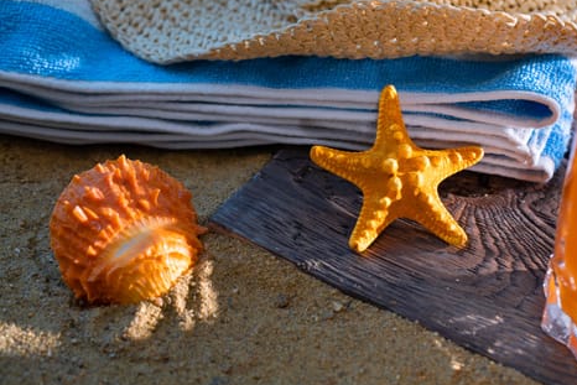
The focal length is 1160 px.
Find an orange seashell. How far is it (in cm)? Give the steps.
Position in the image: (124, 232)
Endpoints: (55, 256), (193, 208)
Span in pixels = sqrt((193 - 55)^2 + (256 - 208)^2) = 146 px
Real span ≈ 6.7 cm
Distance from the camera = focal length * real span / span in pixels = 1160 * 6.7 / 146 = 53.2 cm
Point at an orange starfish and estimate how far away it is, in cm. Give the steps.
Position in the image: (398, 177)
Endpoints: (313, 146), (466, 234)
Span in pixels = sqrt((466 - 313)^2 + (234 - 146)^2) = 177 px
Real span ≈ 8.3 cm
Distance from the camera = focal length * real span / span in pixels = 1160 * 8.3 / 177 = 54.4 cm
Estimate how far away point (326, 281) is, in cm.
54.1
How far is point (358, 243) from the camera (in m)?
0.546
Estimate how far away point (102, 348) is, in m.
0.513
